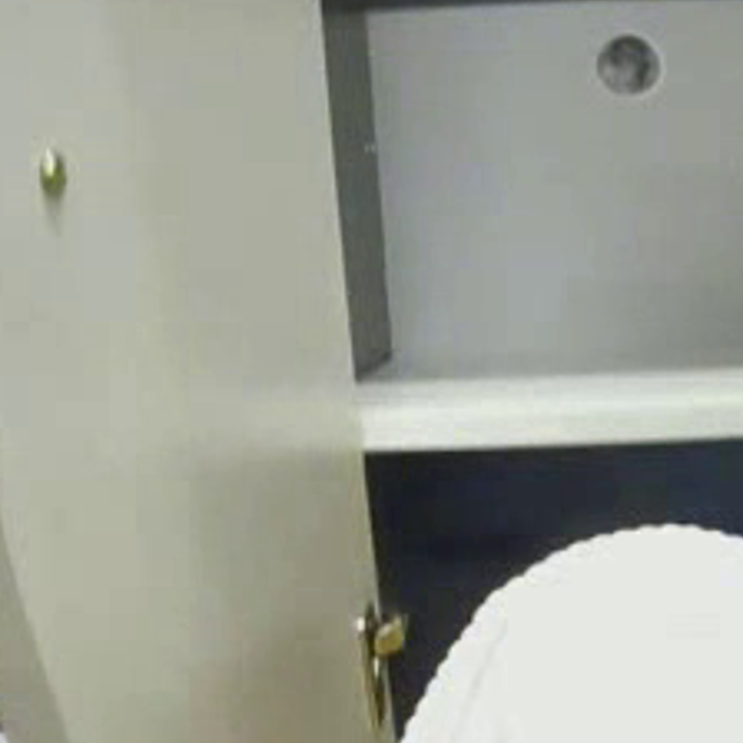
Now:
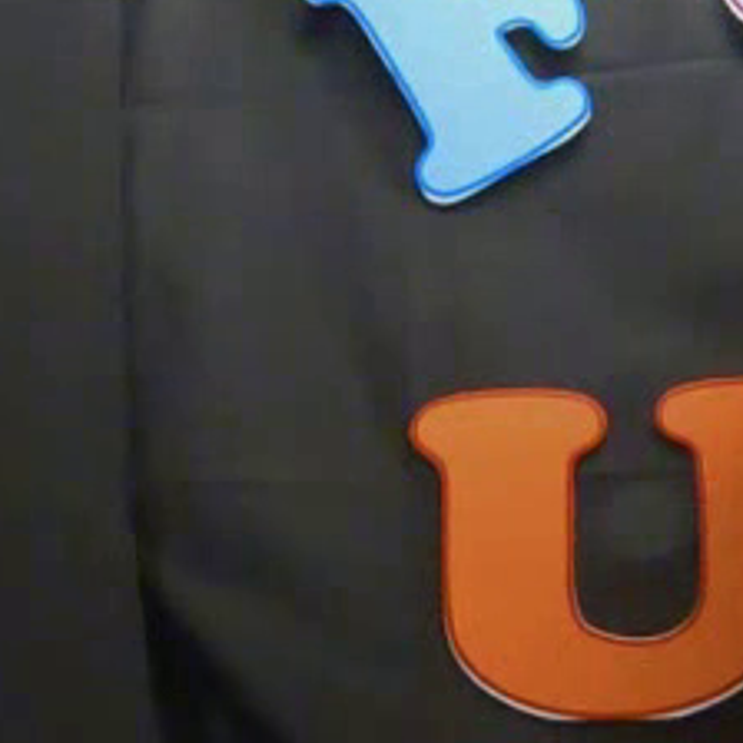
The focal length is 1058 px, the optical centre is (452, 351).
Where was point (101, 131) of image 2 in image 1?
out of view
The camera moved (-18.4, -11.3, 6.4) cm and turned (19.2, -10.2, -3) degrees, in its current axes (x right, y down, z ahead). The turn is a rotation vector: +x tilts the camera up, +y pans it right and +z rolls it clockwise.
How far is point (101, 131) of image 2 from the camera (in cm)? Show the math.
Same point in image 1: out of view, so can't triangulate
Estimated depth ~ 89.9 cm
